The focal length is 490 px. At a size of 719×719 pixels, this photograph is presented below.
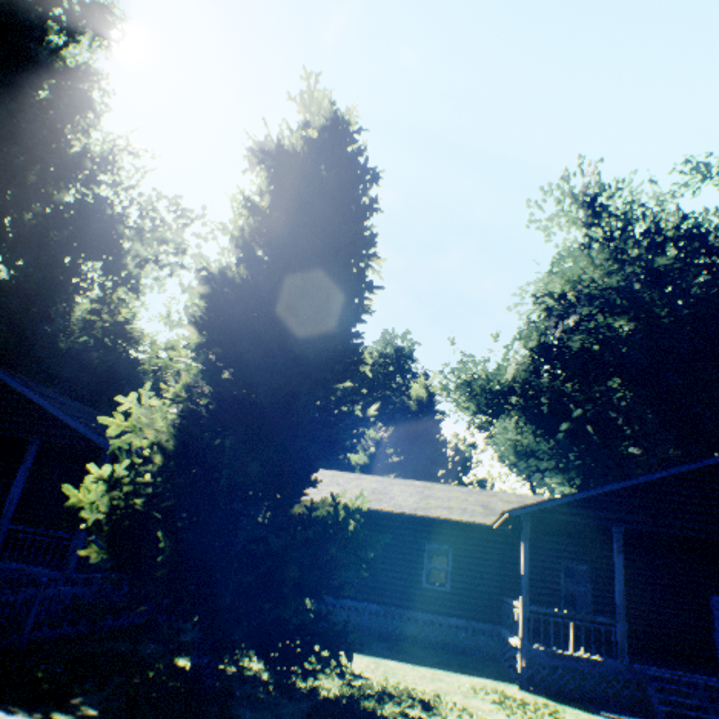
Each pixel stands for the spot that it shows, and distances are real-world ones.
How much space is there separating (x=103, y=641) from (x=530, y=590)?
46.5 ft

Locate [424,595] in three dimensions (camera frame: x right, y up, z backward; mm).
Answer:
(2460, -8971, -18445)

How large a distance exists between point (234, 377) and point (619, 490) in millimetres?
11562

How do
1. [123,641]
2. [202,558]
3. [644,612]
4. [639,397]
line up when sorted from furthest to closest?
[639,397]
[644,612]
[123,641]
[202,558]

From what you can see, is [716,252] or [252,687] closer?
[252,687]

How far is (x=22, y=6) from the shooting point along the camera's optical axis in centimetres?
1902

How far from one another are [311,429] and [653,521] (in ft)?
36.6

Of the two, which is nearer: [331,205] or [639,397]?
[331,205]

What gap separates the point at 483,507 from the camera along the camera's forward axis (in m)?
20.4

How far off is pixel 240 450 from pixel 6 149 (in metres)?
21.8

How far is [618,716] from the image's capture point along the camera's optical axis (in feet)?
37.6

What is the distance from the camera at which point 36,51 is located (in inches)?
807

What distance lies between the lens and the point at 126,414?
143ft

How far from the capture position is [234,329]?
31.1ft

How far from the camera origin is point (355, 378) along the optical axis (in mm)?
68511

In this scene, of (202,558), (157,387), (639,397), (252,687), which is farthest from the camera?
(157,387)

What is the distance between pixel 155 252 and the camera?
101 ft

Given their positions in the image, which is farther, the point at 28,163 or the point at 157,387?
the point at 157,387

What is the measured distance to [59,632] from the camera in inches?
398

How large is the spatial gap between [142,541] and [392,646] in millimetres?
11523

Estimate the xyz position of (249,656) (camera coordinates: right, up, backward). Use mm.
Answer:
(-2607, -7037, -11417)

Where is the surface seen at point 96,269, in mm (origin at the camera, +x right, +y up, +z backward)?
(-21914, 7406, -40864)

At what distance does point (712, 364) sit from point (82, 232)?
41.6 m
